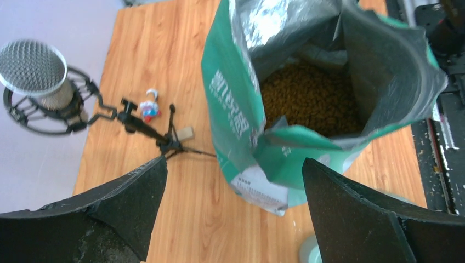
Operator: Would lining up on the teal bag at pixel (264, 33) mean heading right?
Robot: yes
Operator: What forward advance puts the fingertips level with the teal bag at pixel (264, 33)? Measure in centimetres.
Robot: 7.1 centimetres
